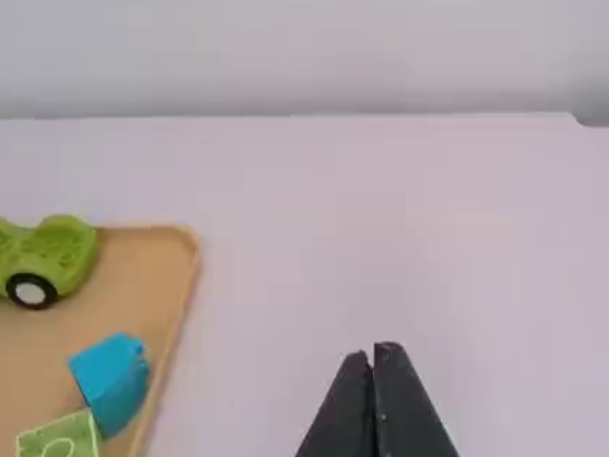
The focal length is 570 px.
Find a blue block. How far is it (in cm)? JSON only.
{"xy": [109, 370], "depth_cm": 27.4}
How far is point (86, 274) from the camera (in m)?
0.371
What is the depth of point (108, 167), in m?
0.482
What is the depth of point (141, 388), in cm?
28.8
